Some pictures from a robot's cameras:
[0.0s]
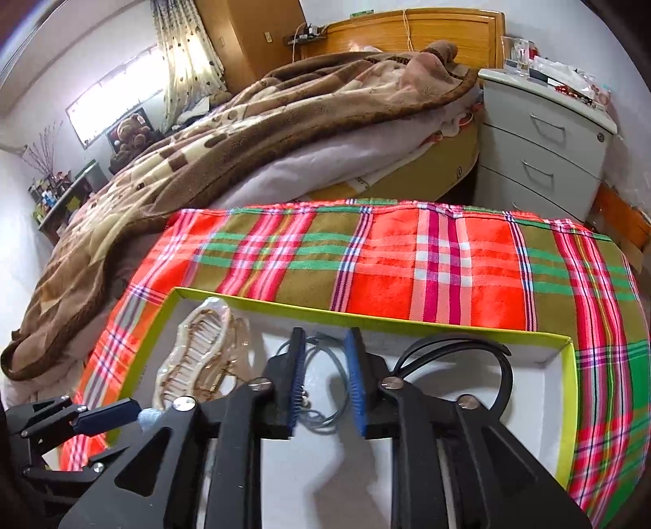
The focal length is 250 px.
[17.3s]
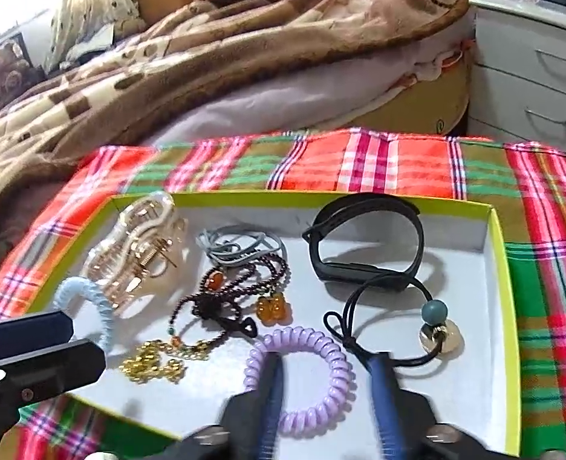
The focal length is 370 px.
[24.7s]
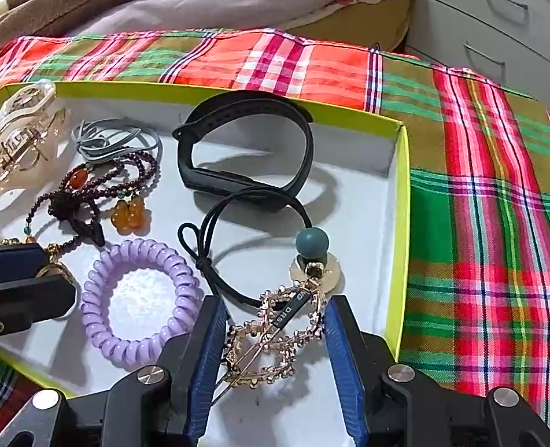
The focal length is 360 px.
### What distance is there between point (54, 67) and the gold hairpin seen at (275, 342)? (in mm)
292 mm

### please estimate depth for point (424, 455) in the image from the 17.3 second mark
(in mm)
66 mm

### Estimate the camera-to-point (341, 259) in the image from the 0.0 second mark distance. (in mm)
181 mm

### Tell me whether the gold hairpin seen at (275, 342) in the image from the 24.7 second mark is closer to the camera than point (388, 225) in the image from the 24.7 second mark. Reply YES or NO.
YES

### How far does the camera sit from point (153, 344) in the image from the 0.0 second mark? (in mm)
157 mm

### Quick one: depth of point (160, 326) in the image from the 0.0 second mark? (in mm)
165 mm

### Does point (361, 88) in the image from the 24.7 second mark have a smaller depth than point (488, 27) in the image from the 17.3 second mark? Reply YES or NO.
YES

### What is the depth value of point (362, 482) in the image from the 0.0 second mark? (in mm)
95 mm

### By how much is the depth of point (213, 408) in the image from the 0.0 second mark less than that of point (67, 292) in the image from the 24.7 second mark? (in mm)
53 mm

